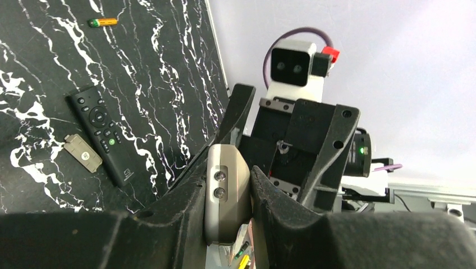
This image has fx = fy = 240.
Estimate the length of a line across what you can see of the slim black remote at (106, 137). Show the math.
Physical size ≈ 14.9 cm
Endpoints: (81, 91), (130, 180)
Size in pixels = sqrt((130 - 81)^2 + (180 - 91)^2) = 102 px
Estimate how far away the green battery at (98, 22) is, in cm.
35.6
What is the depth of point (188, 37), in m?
0.55
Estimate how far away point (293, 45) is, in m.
0.24
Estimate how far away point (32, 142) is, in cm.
27.1
